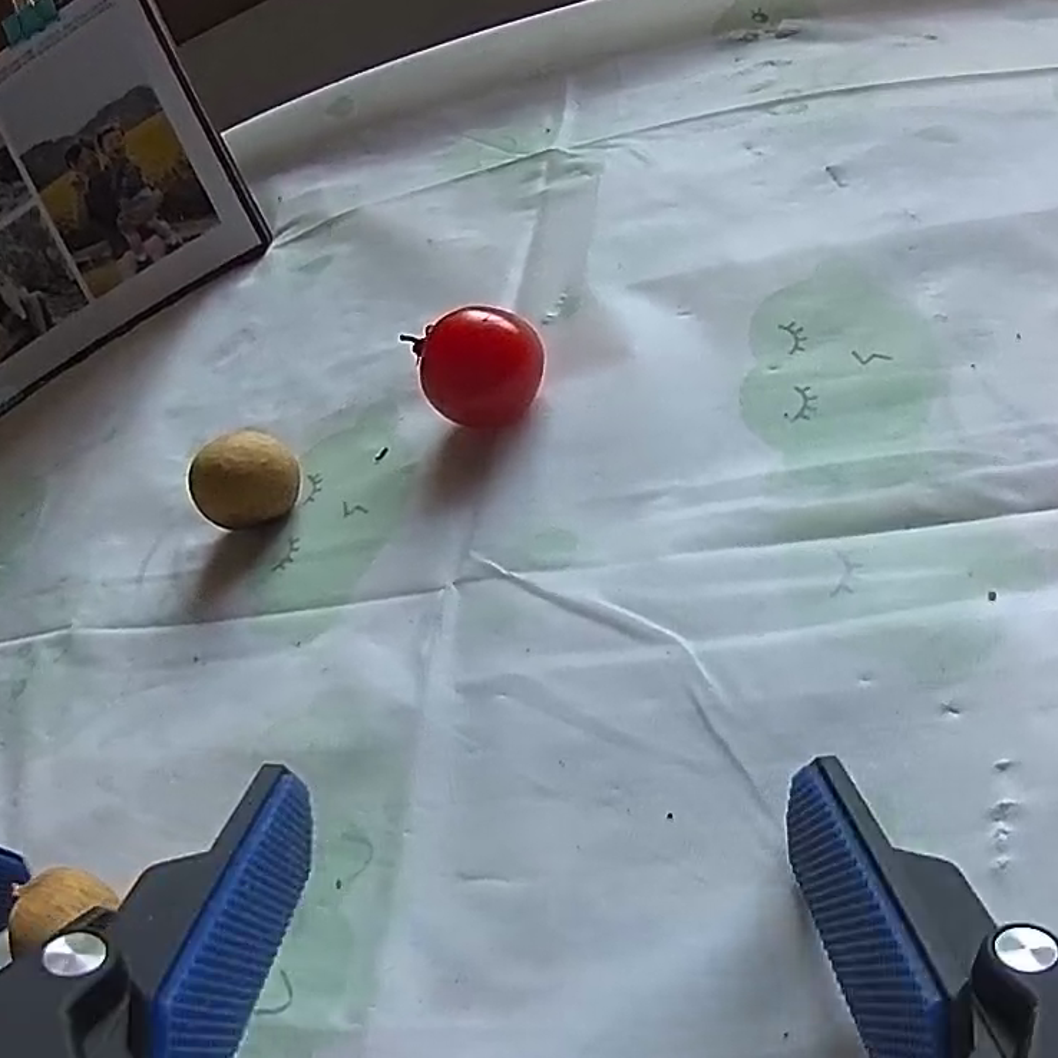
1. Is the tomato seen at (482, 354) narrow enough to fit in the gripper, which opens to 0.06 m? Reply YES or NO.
YES
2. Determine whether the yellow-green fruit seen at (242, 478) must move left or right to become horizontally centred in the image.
right
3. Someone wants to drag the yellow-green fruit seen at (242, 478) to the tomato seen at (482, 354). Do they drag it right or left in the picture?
right
